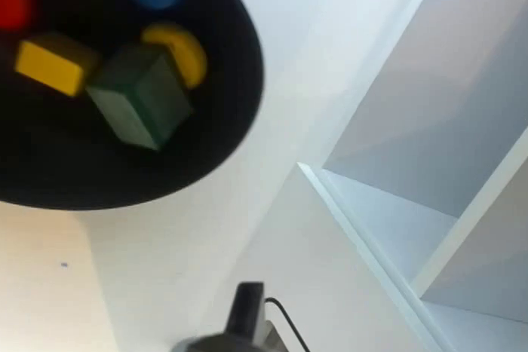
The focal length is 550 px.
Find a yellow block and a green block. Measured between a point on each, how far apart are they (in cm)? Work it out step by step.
Yellow block: at (55, 61), depth ≈ 27.0 cm
Green block: at (136, 89), depth ≈ 27.0 cm
Offset across the image ≈ 4.2 cm
Depth offset = 27.0 − 27.0 = 0.0 cm
Total distance = √(offset across the image² + depth offset²) = √(4.2² + 0.0²) = 4.2 cm
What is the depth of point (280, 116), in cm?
37.7
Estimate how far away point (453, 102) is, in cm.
33.1
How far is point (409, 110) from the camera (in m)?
0.32
